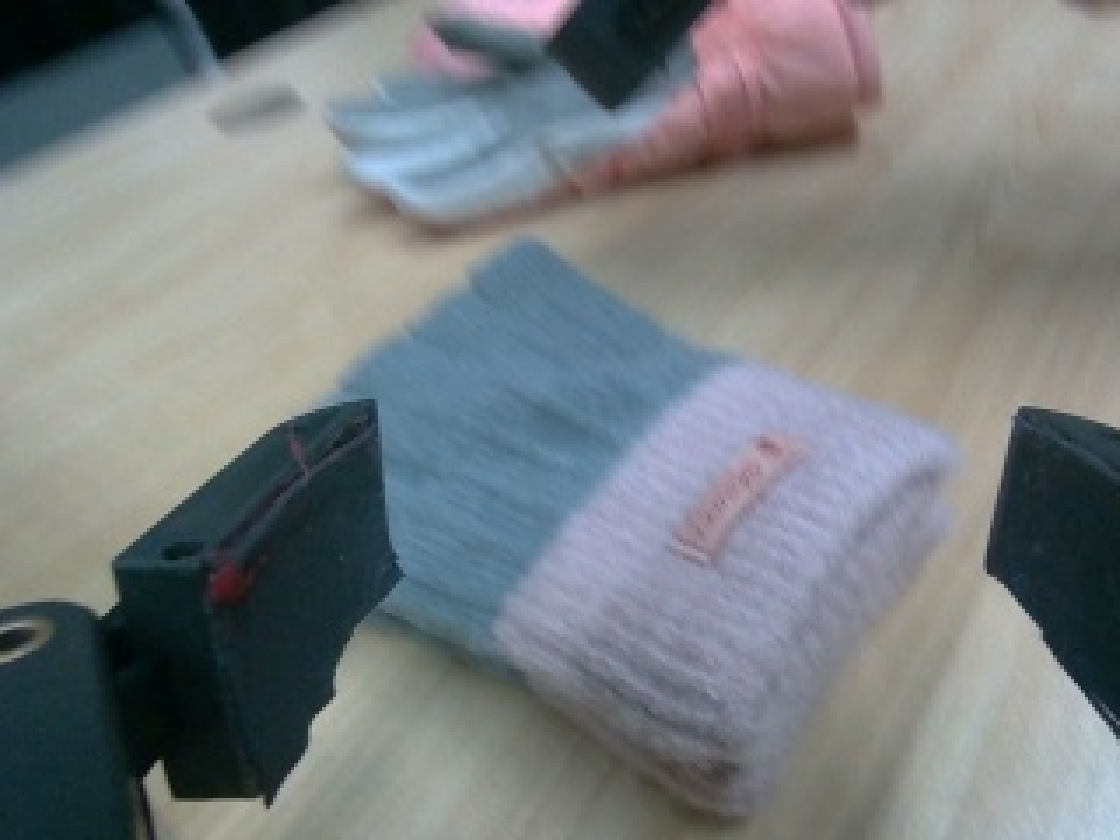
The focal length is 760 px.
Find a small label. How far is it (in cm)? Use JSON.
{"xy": [757, 470], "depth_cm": 13.9}
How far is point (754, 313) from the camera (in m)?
0.23
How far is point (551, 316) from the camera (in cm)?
22.6
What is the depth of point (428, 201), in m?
0.27
